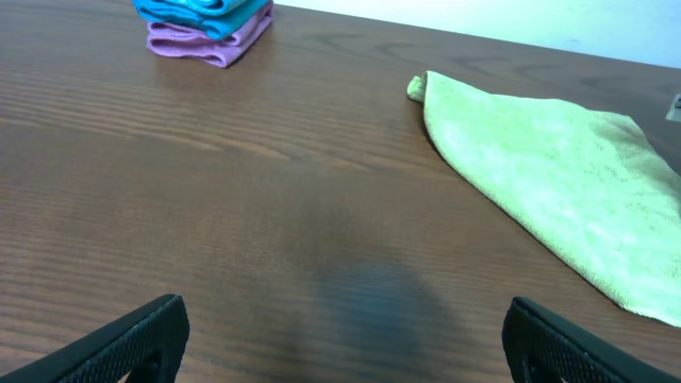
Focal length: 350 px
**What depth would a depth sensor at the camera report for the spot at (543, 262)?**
27.7 centimetres.

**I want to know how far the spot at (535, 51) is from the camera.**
56.4 centimetres or so.

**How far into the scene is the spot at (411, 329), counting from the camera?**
Maybe 22.6 centimetres.

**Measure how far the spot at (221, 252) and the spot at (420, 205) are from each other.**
Close to 16.6 centimetres.

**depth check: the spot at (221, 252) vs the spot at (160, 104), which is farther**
The spot at (160, 104) sits farther back.

